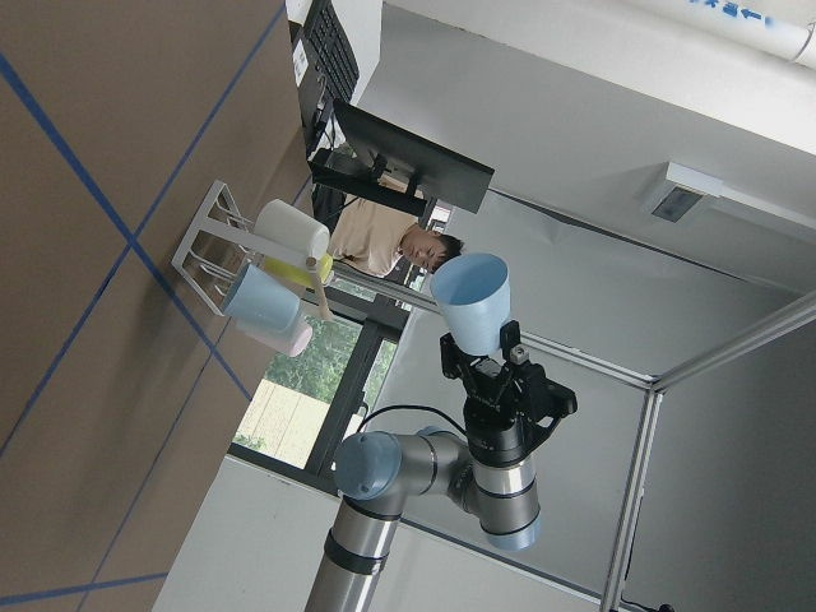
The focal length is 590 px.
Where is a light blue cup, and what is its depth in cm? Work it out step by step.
Pixel: (472, 283)
Opposite edges: (470, 254), (470, 353)
Size in the image = 353 − 254 = 99 px
Real size ≈ 12.0 cm
Depth = focal length × real size / size in the image = 590 × 12.0 / 99 = 71.5 cm
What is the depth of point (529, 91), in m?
2.427
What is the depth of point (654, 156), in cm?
251.7
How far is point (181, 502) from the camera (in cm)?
115.0
